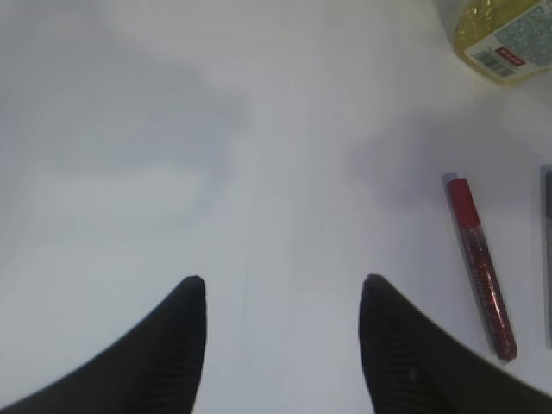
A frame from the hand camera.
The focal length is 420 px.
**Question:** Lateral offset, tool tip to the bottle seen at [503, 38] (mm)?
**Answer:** Right: 131 millimetres

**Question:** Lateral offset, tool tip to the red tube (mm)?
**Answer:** Right: 129 millimetres

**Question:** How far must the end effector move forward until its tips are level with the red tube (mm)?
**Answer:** 153 millimetres

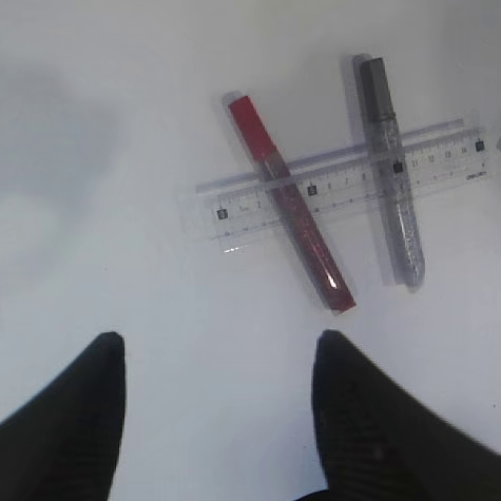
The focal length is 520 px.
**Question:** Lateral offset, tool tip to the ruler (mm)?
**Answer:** Right: 66 millimetres

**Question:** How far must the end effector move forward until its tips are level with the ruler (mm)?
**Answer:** 174 millimetres

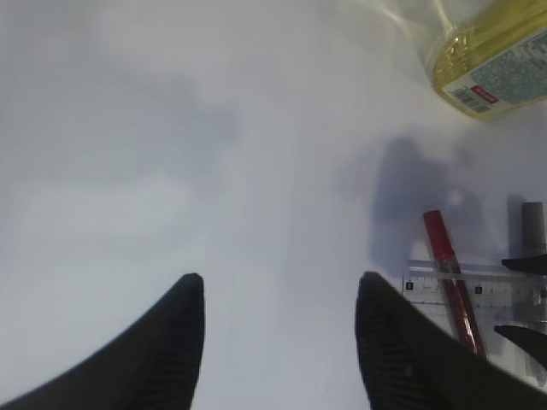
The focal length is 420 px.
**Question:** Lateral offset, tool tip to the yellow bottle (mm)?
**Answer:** Right: 124 millimetres

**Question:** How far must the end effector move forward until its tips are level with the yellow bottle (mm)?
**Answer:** 157 millimetres

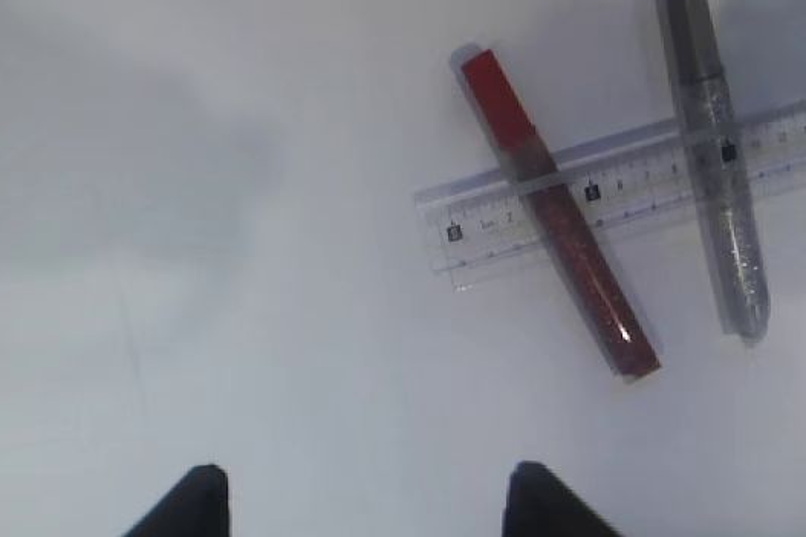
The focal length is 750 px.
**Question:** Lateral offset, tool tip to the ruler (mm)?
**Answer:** Right: 95 millimetres

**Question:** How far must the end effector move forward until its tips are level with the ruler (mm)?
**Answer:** 168 millimetres

